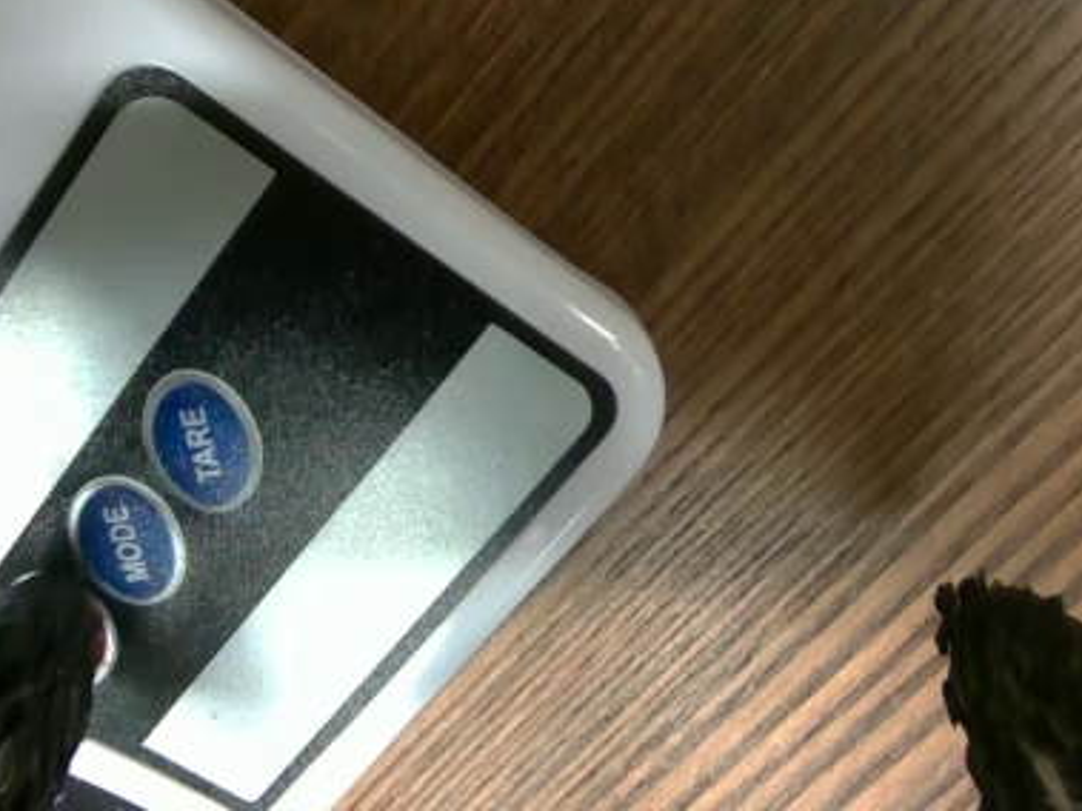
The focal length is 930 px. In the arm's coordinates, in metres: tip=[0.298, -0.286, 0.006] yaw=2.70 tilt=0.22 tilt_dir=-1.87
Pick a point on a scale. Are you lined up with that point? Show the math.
Scale: pixel (84, 312)
Going straight down, the gripper lands at: (533, 603)
Offset right in the image ≈ -0.041 m
Offset up in the image ≈ 0.034 m
Image right, in the arm's axes = (cos(yaw), sin(yaw)) = (cos(2.70), sin(2.70)) = (-0.904, 0.427)
Image up, in the arm's axes = (-sin(yaw), cos(yaw)) = (-0.427, -0.904)
Move = offset right * image right + offset up * image up = -0.041 * (-0.904, 0.427) + 0.034 * (-0.427, -0.904) = (0.023, -0.048) m
Goal = tip + move = (0.298, -0.286) + (0.023, -0.048) = (0.321, -0.334) m
Length of the move = sqrt(0.023^2 + (-0.048)^2) = 0.053 m
Lined up (within 0.02 m)? 0.053 >= 0.02, so no
